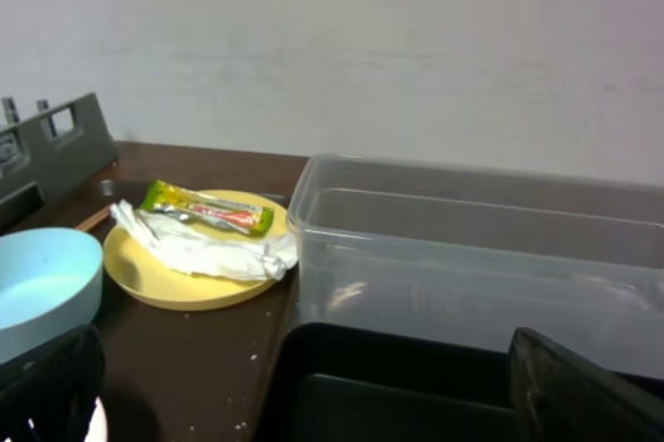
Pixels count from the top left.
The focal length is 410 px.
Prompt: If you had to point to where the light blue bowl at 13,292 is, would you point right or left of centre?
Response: left

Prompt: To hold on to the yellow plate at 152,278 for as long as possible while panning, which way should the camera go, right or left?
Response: left

